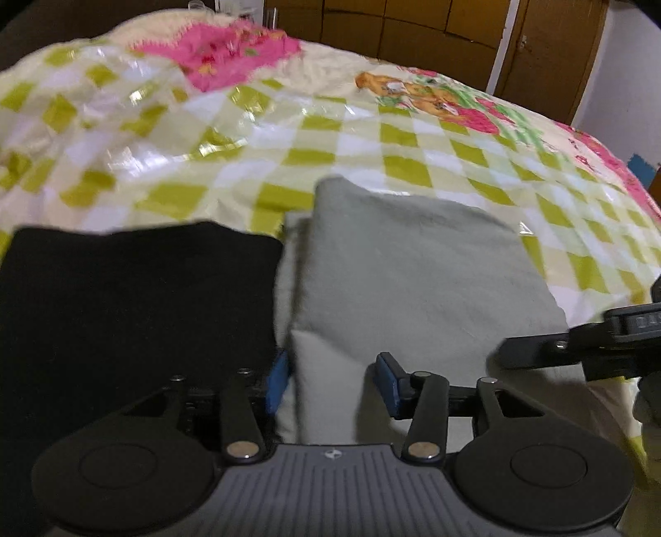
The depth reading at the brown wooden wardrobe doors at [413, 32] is 59.2 in.
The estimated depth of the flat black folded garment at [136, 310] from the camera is 5.3 in.
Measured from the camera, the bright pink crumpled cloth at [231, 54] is 24.3 in away.
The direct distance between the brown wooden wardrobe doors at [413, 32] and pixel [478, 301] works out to 87.5 in.
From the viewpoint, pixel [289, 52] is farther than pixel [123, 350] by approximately 24.8 in.
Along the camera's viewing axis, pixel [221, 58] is 22.9 in out.
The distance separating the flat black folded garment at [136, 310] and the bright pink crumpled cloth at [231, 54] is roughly 32.1 in.
